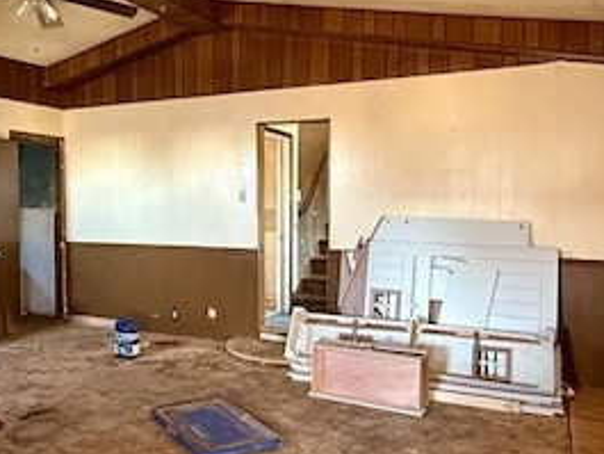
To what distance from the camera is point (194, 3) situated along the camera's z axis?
520 cm

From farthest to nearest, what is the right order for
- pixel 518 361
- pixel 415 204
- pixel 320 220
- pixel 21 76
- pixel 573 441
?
pixel 320 220, pixel 21 76, pixel 415 204, pixel 518 361, pixel 573 441

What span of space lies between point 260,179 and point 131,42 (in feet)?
6.28

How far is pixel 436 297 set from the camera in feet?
17.0

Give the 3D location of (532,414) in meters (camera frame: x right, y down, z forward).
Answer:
(1.50, 1.23, 4.33)

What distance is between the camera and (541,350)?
455cm

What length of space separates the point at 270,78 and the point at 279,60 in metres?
0.19

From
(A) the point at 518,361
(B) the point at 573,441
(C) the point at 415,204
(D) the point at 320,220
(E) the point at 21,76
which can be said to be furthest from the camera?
(D) the point at 320,220

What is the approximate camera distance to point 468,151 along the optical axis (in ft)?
17.5

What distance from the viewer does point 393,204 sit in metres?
5.64

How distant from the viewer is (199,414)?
409 centimetres

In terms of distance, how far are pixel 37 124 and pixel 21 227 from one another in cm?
128

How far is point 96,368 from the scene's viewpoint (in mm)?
5245

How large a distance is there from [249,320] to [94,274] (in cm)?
201

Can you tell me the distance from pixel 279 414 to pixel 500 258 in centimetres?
216

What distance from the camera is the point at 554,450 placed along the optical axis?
12.2 feet

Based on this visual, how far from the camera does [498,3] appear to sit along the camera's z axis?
14.6 feet

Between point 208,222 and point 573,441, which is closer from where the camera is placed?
point 573,441

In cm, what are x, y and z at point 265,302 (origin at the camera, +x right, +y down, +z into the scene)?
(-40, 77, 655)

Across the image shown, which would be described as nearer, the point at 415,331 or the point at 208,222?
the point at 415,331

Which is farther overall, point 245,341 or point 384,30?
point 245,341

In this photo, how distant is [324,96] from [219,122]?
1136 mm

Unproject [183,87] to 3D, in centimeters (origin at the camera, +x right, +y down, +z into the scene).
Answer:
(-124, -143, 652)
